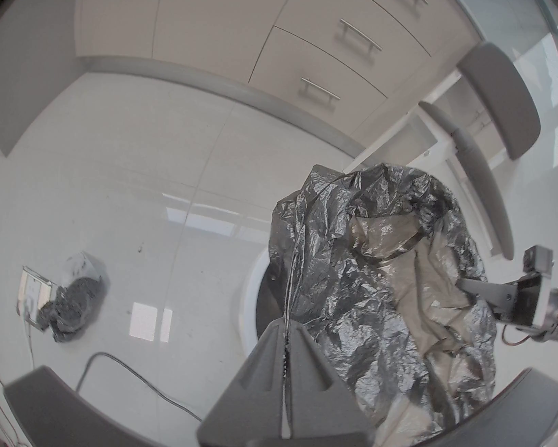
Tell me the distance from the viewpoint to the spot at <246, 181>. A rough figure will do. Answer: Looking through the camera, the spot at <246, 181> is about 0.51 m away.
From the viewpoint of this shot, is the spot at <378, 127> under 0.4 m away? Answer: no
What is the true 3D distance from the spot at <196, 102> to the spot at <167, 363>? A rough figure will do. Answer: Taking depth into account, the spot at <196, 102> and the spot at <167, 363> are 0.79 m apart.
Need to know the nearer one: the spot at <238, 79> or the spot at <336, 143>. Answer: Out of the spot at <238, 79> and the spot at <336, 143>, closest to the camera is the spot at <238, 79>.
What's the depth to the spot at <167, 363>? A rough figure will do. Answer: The range from the camera to the spot at <167, 363> is 0.25 m.
